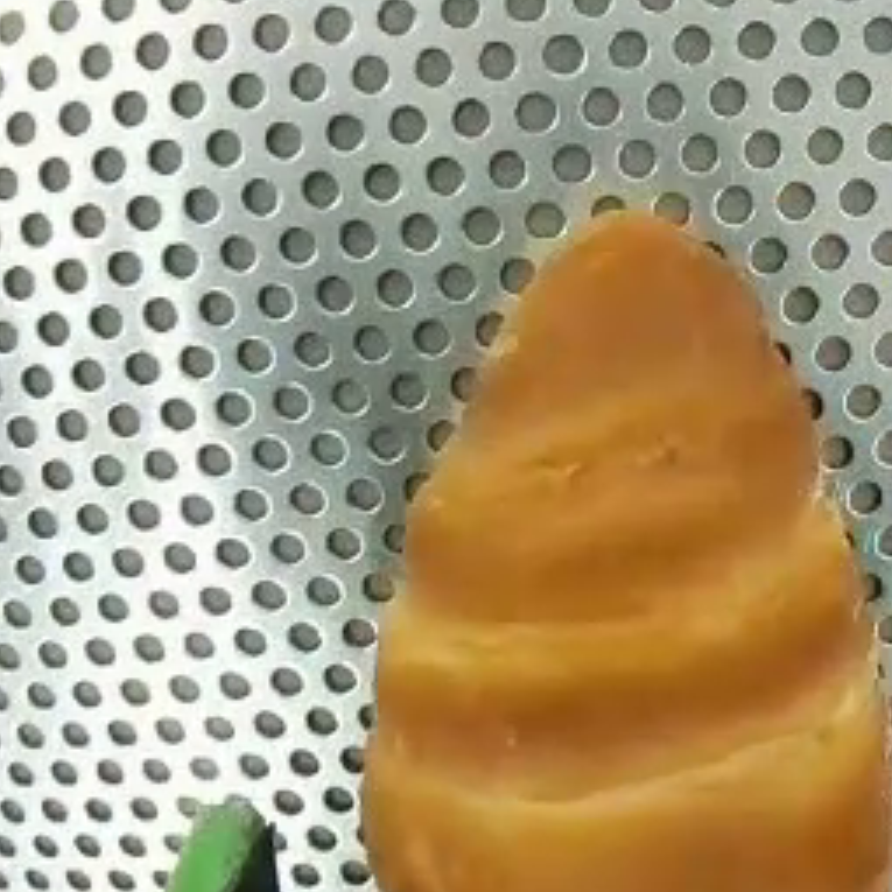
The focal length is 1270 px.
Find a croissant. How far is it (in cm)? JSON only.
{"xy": [631, 631], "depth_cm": 13.9}
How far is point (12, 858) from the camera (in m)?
0.191
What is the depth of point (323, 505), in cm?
17.4
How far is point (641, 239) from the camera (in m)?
0.142
